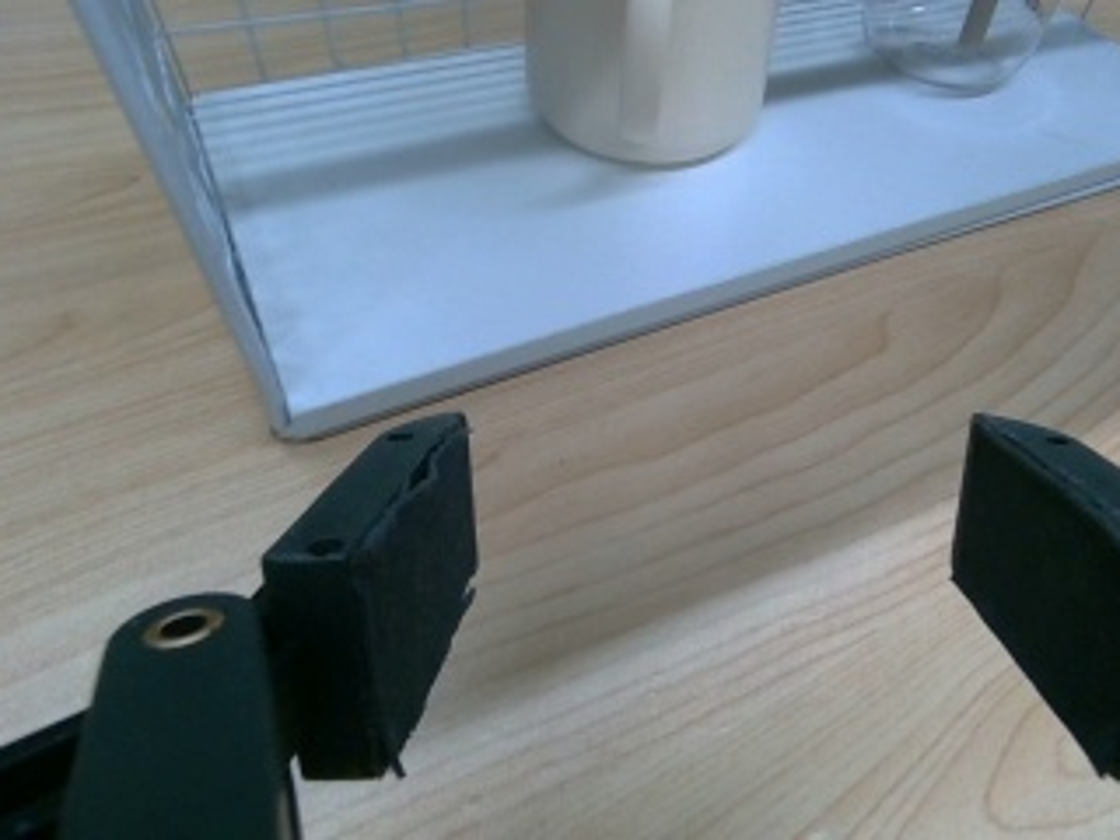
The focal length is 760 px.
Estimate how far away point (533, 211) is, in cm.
24.1
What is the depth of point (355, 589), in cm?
6.8
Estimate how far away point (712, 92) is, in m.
0.24
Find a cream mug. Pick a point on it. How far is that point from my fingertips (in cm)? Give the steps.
Where the fingertips would meet: at (705, 470), depth ≈ 11.4 cm
Cream mug: at (649, 68), depth ≈ 19.9 cm
Ahead = object depth − fingertip depth = 19.9 − 11.4 = 8.5 cm
Right of the fingertips ≈ -0.7 cm
Down from the fingertips ≈ -10.0 cm
Total distance = √(ahead² + right² + down²) = √(8.5² + (-0.7)² + (-10.0)²) = 13.1 cm
